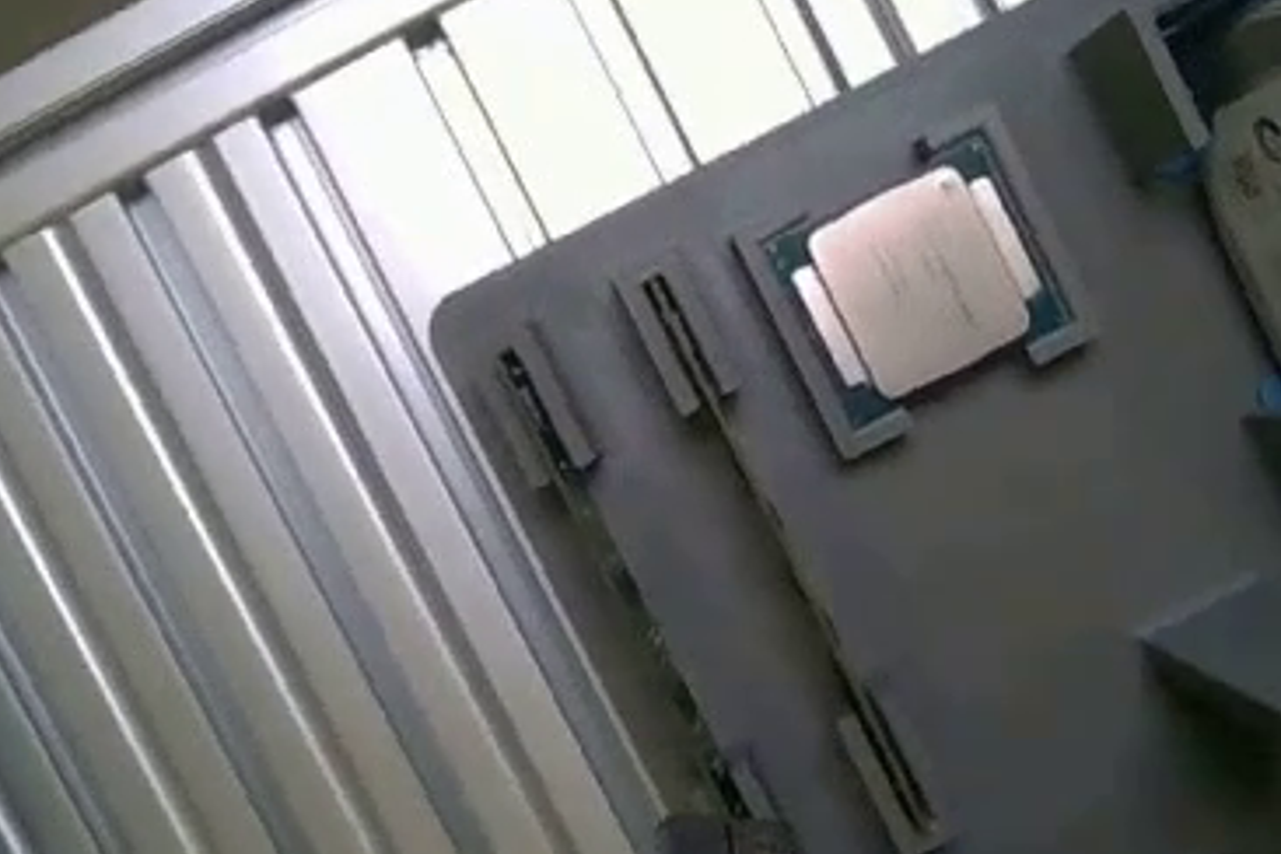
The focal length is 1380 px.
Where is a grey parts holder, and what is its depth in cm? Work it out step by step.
Pixel: (862, 614)
Edges: (618, 697), (1267, 367)
Size in the image = √((1267 − 618)² + (697 − 367)²) = 728 px
Physical size ≈ 17.0 cm
Depth = focal length × physical size / size in the image = 1380 × 17.0 / 728 = 32.2 cm
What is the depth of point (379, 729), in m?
0.340
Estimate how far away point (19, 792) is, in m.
0.345
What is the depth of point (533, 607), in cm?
33.7
